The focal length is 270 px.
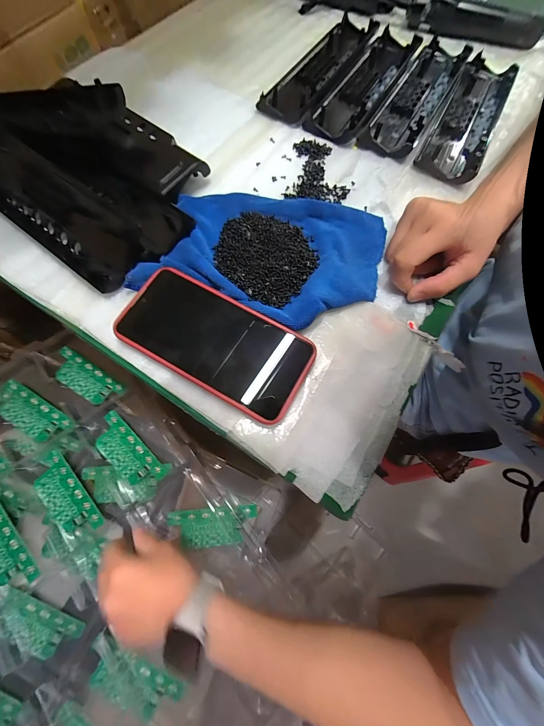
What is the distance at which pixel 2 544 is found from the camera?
0.39m

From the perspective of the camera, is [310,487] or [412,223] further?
[412,223]

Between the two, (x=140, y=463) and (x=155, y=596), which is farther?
(x=140, y=463)

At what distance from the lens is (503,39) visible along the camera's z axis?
40.3 centimetres

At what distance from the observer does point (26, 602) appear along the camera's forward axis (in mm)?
381

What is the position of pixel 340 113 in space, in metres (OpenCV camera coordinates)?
(0.088, -0.323, 0.351)

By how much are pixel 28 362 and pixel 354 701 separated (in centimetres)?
63.4

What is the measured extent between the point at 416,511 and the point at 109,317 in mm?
1037

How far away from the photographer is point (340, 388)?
8.82 inches

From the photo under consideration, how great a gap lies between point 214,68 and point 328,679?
2.316ft

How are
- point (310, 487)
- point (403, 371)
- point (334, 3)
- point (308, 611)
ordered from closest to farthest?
point (310, 487) → point (403, 371) → point (334, 3) → point (308, 611)

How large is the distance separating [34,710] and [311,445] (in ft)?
1.68

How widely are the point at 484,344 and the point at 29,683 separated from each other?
68.8cm

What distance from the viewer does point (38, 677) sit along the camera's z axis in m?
0.36

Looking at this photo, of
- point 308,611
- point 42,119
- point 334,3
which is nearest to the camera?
point 42,119

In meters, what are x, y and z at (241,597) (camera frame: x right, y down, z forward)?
(-0.087, 0.671, 0.777)

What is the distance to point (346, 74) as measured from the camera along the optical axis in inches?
14.61

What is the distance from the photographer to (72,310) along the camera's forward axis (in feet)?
0.82

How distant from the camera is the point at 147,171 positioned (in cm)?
29.9

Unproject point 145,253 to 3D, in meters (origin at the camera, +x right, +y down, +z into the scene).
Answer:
(-0.117, -0.101, 0.250)

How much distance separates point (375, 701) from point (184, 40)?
31.59 inches

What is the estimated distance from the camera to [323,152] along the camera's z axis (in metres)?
0.33

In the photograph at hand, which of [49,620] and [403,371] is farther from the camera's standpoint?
[49,620]
